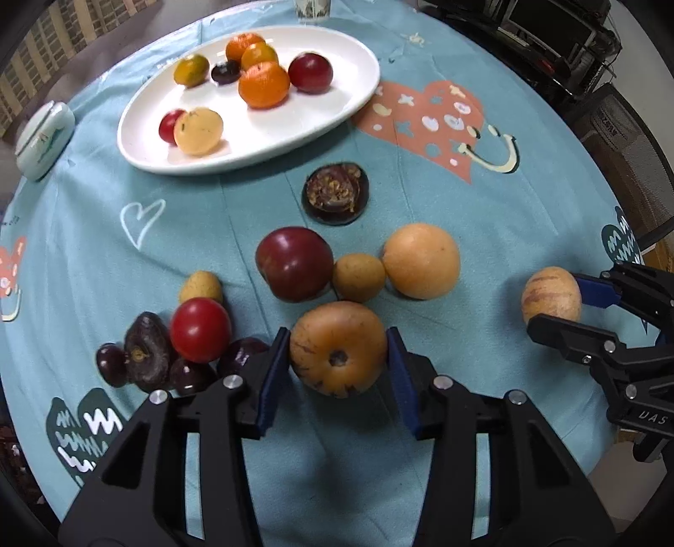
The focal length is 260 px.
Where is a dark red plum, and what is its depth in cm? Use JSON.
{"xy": [293, 263], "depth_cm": 12.0}
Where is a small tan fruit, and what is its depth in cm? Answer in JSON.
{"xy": [359, 276], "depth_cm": 13.0}
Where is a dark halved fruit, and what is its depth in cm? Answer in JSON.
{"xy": [335, 192], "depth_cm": 14.5}
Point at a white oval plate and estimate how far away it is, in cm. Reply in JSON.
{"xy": [337, 105], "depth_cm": 18.7}
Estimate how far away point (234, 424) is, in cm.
6.1
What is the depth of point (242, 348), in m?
0.11
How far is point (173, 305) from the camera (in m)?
0.14
